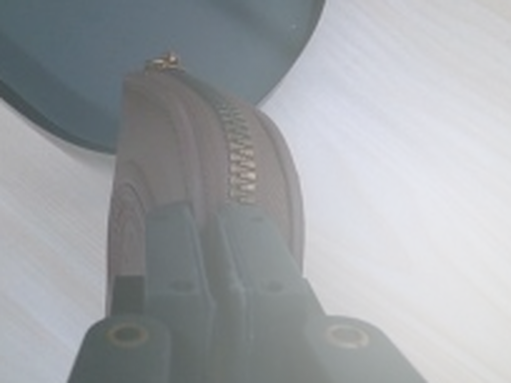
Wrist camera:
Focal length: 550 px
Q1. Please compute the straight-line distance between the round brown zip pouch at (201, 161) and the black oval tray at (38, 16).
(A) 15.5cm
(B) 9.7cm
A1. (A) 15.5cm

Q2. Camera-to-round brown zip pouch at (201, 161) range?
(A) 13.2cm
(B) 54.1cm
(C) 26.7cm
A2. (A) 13.2cm

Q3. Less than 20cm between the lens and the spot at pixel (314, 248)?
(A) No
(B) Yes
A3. (A) No

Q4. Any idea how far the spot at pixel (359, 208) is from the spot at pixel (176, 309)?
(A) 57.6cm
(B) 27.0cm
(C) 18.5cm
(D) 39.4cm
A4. (C) 18.5cm

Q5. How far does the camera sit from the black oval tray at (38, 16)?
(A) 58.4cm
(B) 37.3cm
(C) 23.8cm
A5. (C) 23.8cm

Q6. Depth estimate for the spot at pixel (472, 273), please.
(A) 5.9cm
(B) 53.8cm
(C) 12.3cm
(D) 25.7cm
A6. (D) 25.7cm

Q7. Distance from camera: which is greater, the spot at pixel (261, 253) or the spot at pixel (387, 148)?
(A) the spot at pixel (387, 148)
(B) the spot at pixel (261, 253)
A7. (A) the spot at pixel (387, 148)

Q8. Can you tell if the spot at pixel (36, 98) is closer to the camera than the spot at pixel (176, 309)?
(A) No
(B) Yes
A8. (A) No

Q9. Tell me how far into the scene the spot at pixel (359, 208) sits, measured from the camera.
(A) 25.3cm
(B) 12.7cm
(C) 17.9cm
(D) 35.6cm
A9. (A) 25.3cm

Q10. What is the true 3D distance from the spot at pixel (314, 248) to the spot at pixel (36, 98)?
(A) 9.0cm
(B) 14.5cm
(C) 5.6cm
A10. (B) 14.5cm

